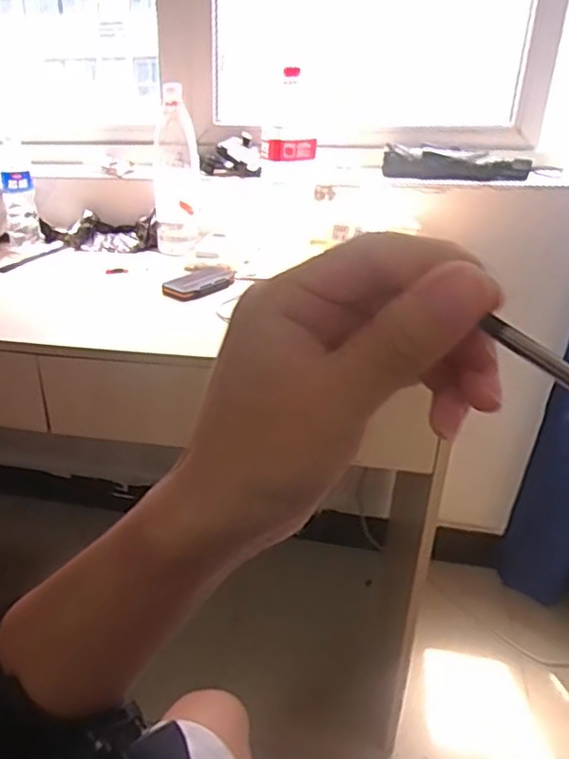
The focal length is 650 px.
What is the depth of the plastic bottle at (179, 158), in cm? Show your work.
Opposite edges: (177, 83), (176, 256)
Physical size ≈ 34.6 cm
Size in pixels = √((177 - 176)² + (256 - 83)²) = 173 px
Depth = focal length × physical size / size in pixels = 650 × 34.6 / 173 = 130.0 cm
